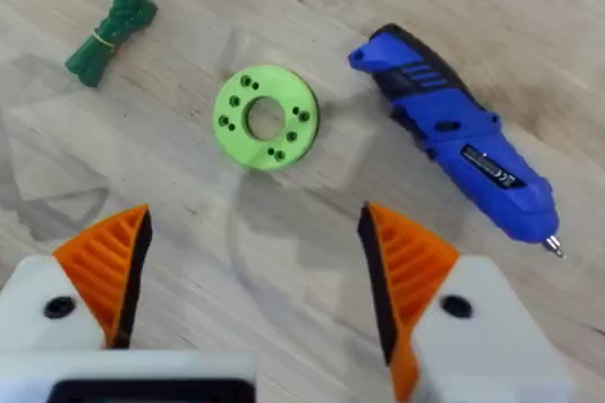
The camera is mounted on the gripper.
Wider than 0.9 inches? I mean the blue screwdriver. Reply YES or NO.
YES
